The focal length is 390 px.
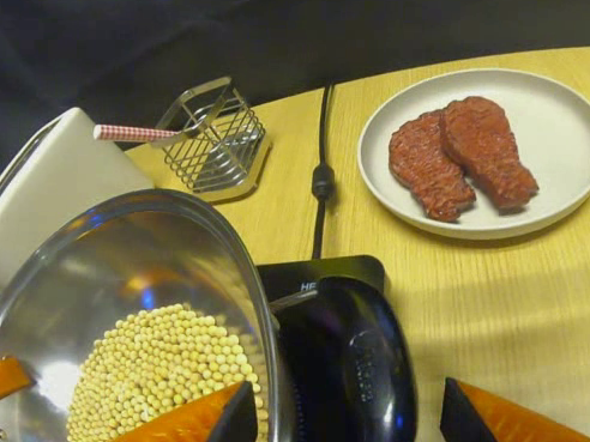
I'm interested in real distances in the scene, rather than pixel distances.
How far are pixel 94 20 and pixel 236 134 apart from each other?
1.040ft

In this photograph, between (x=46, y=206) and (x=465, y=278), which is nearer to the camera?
(x=465, y=278)

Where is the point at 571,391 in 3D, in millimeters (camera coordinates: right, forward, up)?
(146, 149, -106)

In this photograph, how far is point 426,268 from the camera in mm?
247

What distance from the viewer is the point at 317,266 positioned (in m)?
0.219

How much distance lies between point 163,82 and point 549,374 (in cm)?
58.2

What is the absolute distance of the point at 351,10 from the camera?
39.4cm

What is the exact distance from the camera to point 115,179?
418mm

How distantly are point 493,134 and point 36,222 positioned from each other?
0.419 metres

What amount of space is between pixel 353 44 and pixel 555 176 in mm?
314

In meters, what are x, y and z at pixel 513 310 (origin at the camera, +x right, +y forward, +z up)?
(0.131, 0.199, -0.062)

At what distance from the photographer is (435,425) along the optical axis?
174 millimetres

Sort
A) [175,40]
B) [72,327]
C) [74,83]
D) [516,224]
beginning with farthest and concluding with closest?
1. [74,83]
2. [175,40]
3. [72,327]
4. [516,224]

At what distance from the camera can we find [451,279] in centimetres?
23.3

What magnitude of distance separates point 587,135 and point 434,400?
258mm

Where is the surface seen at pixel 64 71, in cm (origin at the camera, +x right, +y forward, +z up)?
(-38.6, 50.0, 27.4)

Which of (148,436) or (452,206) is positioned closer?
(148,436)

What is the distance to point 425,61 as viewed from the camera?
1.418 feet

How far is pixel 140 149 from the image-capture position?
0.638 meters

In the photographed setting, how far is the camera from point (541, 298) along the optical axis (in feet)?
0.638

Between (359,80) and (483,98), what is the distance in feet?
0.657

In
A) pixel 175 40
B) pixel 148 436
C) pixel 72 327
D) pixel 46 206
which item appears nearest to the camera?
pixel 148 436

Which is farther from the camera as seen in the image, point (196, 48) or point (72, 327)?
point (196, 48)
